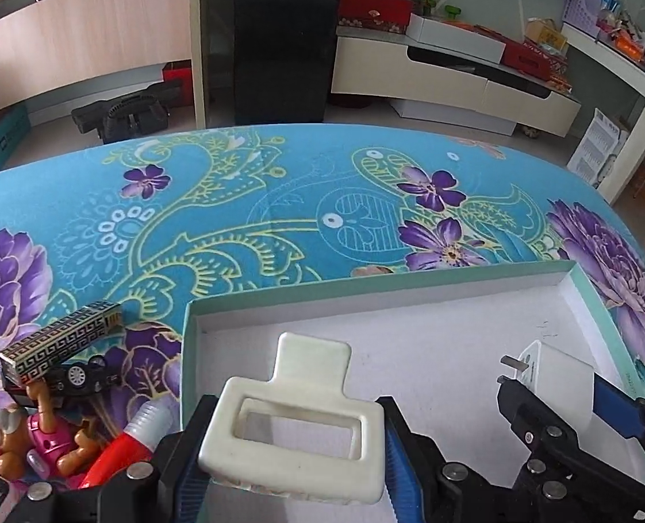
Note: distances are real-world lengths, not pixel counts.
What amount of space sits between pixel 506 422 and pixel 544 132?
2.17 metres

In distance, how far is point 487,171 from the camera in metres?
0.34

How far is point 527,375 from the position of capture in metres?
0.15

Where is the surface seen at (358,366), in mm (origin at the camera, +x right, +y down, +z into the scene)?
(20, 58, 189)

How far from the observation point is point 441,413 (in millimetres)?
175

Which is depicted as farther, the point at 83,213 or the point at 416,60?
the point at 416,60

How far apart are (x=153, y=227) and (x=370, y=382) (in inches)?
7.14

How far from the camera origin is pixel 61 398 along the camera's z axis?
0.13 m

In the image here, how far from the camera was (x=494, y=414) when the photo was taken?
17.7 centimetres

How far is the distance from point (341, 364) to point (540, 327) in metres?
0.19

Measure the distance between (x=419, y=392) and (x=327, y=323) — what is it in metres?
0.07

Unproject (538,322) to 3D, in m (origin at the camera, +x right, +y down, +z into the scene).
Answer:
(0.163, 0.040, 0.227)

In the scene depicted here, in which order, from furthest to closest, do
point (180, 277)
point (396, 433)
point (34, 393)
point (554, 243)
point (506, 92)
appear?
point (506, 92) > point (554, 243) > point (180, 277) > point (34, 393) > point (396, 433)

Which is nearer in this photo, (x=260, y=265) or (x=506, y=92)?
(x=260, y=265)

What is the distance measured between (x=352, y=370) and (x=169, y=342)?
0.11 metres

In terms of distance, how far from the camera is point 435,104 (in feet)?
4.39

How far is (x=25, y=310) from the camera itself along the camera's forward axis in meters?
0.18

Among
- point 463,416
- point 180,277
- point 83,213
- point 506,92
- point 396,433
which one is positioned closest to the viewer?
point 396,433

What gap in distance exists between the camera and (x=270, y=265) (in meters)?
0.23

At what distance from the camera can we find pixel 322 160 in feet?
1.00

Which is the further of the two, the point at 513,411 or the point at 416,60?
the point at 416,60

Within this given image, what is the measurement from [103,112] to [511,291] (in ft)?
3.97

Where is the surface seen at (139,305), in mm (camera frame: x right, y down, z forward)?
(-113, 25, 196)
